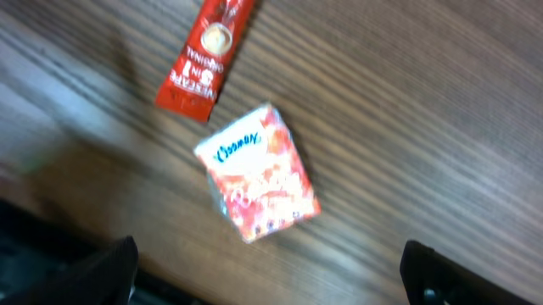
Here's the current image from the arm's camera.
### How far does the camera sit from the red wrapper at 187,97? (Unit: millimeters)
about 172 mm

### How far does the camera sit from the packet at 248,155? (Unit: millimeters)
about 159 mm

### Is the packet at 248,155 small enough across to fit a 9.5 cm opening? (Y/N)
Y

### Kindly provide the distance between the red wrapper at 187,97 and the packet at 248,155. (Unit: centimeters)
about 5.5 cm

